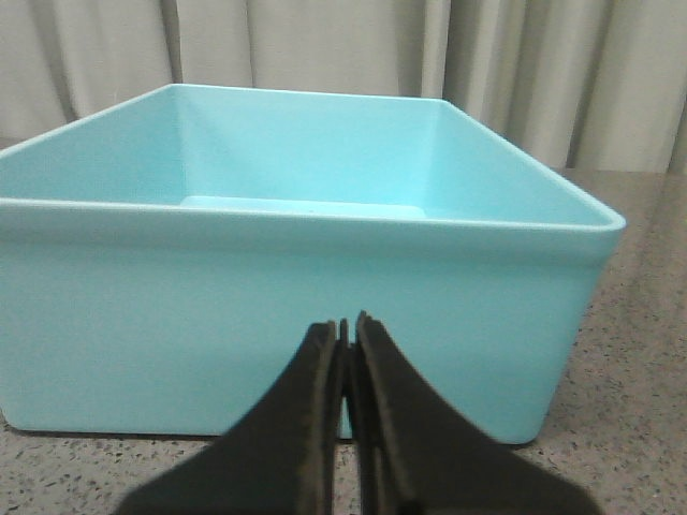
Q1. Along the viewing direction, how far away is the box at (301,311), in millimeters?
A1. 186 mm

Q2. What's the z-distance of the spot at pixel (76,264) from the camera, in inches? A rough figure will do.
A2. 7 in

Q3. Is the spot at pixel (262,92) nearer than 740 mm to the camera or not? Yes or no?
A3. yes

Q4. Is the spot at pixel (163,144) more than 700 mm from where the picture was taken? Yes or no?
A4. no

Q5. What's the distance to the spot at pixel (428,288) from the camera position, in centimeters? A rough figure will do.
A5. 18 cm

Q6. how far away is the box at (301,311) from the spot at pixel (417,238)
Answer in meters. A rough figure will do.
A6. 0.05 m

